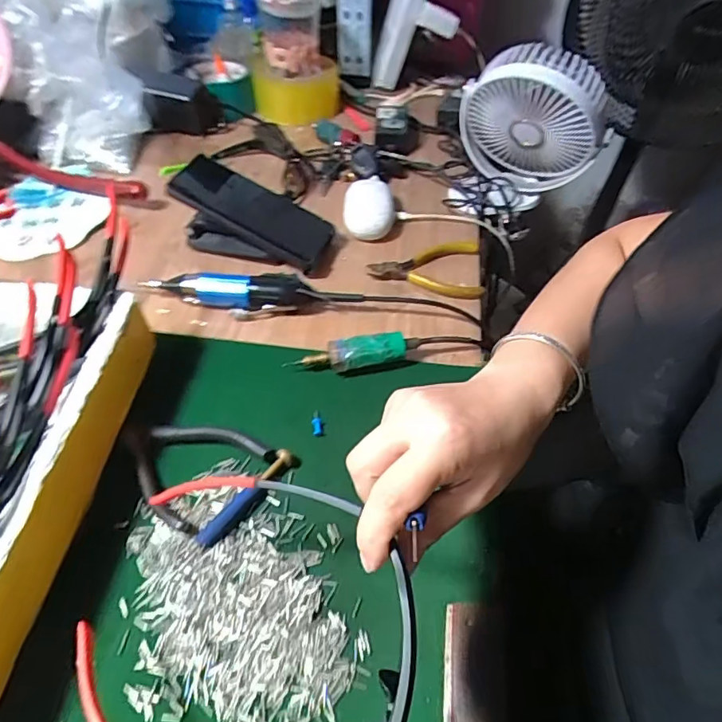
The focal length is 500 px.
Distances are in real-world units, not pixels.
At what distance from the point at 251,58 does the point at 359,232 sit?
20.82 inches

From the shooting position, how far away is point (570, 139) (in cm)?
55.5

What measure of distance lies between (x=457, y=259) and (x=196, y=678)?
1.488ft

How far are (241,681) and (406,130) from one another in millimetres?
684

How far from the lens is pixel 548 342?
29.9cm

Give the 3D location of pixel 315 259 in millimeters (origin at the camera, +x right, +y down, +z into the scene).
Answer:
(-48, -107, 530)

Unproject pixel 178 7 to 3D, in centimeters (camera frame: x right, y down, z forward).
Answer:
(-34.2, -66.2, 94.2)

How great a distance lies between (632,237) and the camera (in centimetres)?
36.4

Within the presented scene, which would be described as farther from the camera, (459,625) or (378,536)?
(459,625)

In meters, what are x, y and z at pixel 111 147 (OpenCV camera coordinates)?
(-0.336, -0.286, 0.676)

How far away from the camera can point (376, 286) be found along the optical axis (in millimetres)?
522

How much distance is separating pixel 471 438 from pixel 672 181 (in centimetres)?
127.3

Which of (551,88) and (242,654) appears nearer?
(242,654)

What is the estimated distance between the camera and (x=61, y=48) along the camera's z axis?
64.6 cm

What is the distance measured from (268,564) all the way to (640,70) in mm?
981

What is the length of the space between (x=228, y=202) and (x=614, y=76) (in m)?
0.748

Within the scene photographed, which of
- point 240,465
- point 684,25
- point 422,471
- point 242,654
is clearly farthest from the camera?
point 684,25

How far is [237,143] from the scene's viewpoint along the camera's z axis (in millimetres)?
718

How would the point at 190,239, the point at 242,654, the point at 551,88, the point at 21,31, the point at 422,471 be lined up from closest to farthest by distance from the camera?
the point at 422,471, the point at 242,654, the point at 551,88, the point at 190,239, the point at 21,31

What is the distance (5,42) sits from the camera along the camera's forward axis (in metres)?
0.658

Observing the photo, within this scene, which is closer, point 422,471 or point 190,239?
point 422,471

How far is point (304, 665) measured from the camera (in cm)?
30.0

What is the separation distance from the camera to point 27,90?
667 mm
